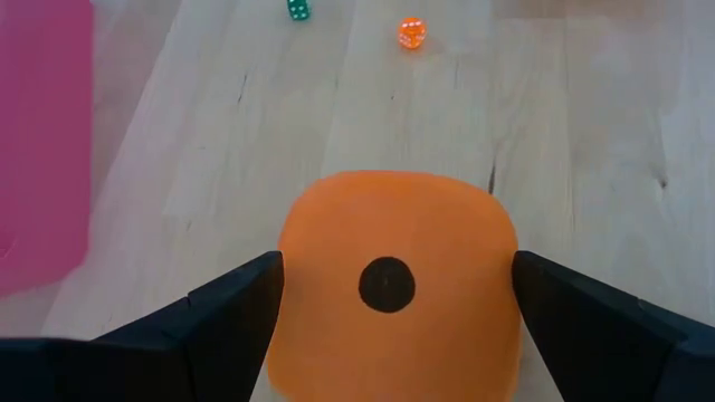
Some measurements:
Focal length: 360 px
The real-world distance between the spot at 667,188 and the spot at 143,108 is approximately 14 in.
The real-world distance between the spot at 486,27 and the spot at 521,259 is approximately 9 in.
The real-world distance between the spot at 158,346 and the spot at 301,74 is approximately 10 in.
